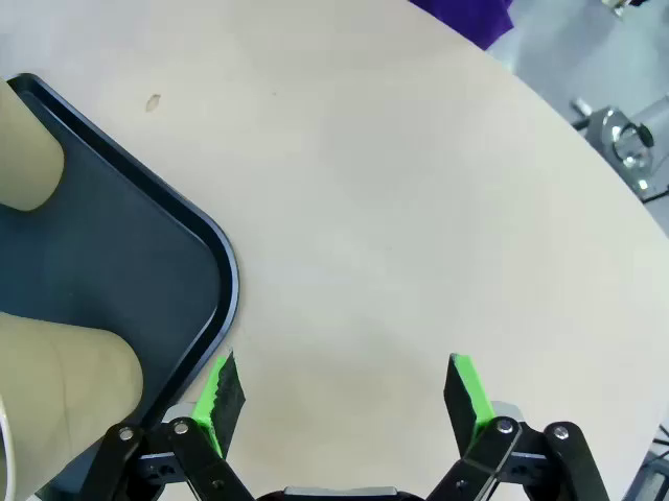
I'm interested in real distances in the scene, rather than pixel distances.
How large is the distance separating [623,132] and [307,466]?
123.5 centimetres

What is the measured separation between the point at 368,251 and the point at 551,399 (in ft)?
0.64

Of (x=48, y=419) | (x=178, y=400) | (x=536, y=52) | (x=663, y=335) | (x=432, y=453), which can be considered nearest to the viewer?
(x=48, y=419)

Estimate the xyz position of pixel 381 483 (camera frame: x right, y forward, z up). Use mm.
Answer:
(28, 237, -159)

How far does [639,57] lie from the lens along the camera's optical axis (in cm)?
168.4

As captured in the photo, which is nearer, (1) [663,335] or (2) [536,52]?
(1) [663,335]

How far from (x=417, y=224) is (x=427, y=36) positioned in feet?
0.61

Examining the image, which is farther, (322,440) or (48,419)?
(322,440)

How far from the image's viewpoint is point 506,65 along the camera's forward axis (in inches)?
56.48

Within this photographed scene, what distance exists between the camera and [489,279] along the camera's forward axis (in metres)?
0.27

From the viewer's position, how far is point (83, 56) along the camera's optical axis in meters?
0.25

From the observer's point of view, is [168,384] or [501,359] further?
[501,359]

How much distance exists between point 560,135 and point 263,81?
272 mm

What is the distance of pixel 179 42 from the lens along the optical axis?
267 mm

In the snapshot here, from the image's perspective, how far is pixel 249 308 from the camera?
0.802 feet

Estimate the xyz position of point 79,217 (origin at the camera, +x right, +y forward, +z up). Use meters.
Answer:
(-0.191, 0.231, 0.031)

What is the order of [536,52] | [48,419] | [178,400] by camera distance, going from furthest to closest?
[536,52]
[178,400]
[48,419]

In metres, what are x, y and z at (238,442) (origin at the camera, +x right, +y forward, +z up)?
(-0.069, 0.229, -0.122)

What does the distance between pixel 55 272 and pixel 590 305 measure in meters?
0.43

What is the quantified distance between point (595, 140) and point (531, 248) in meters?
1.01

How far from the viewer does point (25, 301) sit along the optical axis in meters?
0.21

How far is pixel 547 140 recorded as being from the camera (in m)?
0.30

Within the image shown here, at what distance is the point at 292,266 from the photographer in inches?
9.94
